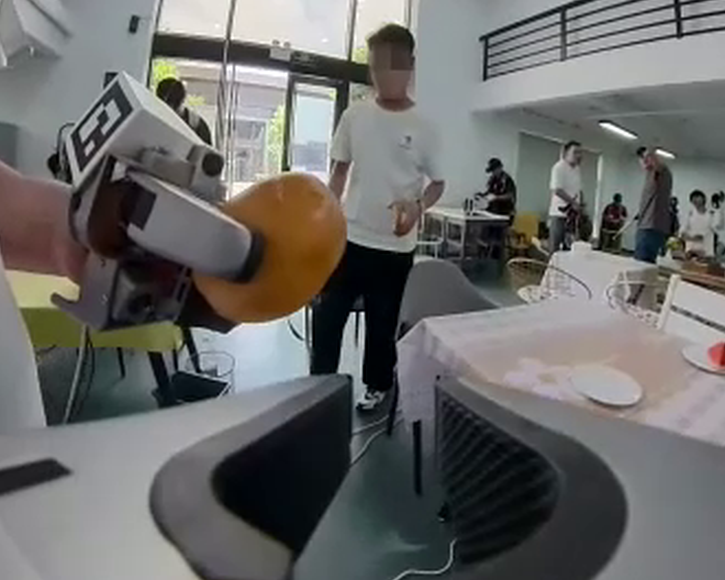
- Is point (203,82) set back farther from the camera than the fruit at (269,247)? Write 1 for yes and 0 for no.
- 1
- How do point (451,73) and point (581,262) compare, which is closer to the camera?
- point (581,262)
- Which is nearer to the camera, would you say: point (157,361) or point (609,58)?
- point (157,361)
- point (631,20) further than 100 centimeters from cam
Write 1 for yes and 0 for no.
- 1
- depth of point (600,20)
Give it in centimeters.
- 244 centimeters
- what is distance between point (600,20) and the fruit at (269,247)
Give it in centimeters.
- 467 centimeters
